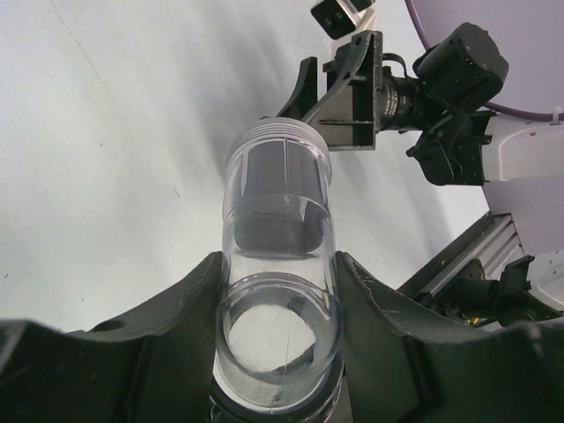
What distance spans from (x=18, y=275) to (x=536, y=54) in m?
0.865

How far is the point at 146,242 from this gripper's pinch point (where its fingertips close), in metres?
0.212

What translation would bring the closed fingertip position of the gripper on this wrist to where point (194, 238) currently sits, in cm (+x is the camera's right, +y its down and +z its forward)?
(-9.2, 0.5, 19.5)

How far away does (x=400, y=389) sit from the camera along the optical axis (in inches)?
2.46

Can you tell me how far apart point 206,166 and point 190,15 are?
184 millimetres

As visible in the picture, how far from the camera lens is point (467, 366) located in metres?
0.045

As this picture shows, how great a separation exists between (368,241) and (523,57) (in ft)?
1.707

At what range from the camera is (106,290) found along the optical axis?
0.954 ft

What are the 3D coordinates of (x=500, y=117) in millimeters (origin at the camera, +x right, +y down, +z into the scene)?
(214, -99, 344)

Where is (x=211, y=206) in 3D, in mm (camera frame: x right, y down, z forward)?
(-80, -10, 364)

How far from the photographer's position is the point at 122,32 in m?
0.343

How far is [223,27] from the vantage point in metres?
0.419

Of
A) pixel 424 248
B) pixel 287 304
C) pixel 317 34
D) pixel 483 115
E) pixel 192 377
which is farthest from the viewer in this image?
pixel 424 248

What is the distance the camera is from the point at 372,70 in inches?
11.41

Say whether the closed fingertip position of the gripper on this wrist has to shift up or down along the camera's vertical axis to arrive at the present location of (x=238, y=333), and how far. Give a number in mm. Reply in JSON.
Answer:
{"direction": "down", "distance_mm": 19}

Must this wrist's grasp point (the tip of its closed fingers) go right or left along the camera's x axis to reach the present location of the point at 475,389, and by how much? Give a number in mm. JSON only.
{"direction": "right", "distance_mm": 26}

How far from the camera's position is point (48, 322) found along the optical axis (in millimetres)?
263

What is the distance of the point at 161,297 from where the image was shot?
0.095m

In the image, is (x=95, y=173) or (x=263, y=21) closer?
(x=95, y=173)

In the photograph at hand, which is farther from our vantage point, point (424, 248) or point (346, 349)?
point (424, 248)

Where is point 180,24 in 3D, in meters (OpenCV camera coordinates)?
(-0.122, -0.216, 0.384)

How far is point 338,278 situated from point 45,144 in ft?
0.941

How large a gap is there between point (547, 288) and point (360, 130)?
366mm

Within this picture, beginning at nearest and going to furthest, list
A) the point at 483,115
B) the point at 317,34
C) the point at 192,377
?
the point at 192,377
the point at 483,115
the point at 317,34

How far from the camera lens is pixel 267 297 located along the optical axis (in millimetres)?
108

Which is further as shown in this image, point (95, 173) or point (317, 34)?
point (317, 34)

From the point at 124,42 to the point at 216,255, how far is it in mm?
310
